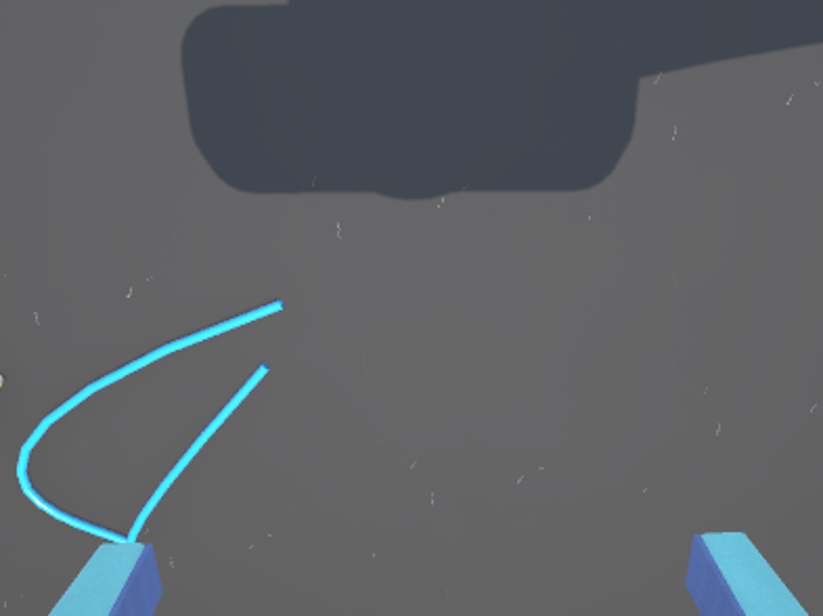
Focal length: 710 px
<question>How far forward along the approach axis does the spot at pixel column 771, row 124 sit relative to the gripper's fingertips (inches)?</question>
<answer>10.0 in</answer>
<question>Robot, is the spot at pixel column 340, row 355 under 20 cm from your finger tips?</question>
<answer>No</answer>
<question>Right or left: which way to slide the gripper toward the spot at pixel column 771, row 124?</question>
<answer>Right</answer>
